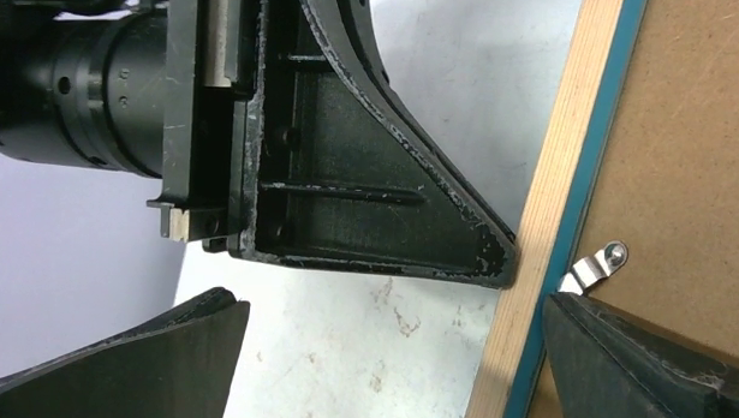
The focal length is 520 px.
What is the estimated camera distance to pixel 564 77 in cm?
15.0

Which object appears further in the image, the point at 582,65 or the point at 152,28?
the point at 152,28

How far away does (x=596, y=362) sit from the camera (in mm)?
106

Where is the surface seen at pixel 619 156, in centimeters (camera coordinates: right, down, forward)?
(6.8, -1.4, 13.9)

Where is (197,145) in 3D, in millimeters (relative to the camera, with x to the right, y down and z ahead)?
(-49, -18, 154)

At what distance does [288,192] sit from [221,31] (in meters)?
0.048

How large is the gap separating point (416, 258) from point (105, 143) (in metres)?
0.112

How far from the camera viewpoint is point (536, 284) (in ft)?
0.470

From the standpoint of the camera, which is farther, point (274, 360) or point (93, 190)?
point (93, 190)

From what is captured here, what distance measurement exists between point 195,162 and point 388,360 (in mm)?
121

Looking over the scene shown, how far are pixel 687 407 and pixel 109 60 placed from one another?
7.12 inches

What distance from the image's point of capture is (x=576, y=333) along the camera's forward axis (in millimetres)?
120

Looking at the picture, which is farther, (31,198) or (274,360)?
(31,198)

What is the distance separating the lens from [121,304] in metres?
0.548

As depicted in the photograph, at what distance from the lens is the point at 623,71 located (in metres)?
0.140

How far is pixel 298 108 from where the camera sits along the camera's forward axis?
0.162 m

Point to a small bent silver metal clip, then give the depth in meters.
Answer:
[594, 270], 0.136 meters

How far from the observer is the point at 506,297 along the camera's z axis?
15.1 cm
